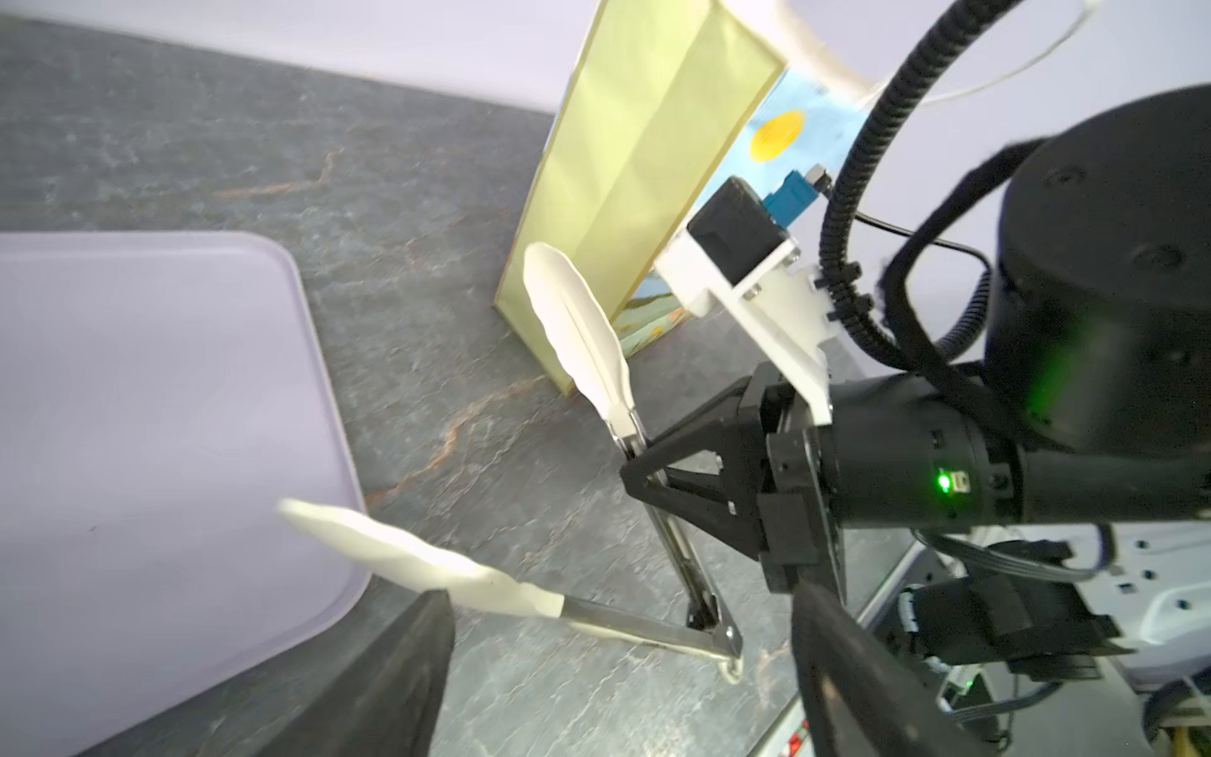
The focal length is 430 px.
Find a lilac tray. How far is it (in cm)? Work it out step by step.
Location: (170, 419)
Edges: (184, 233), (184, 699)
Span in pixels = 699 − 233 = 466 px
Real span ≈ 26.5 cm
Depth = focal length × real span ÷ span in pixels = 430 × 26.5 ÷ 466 = 24.5 cm
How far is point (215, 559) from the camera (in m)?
0.22
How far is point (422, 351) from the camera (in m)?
0.34
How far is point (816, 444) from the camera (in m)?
0.15
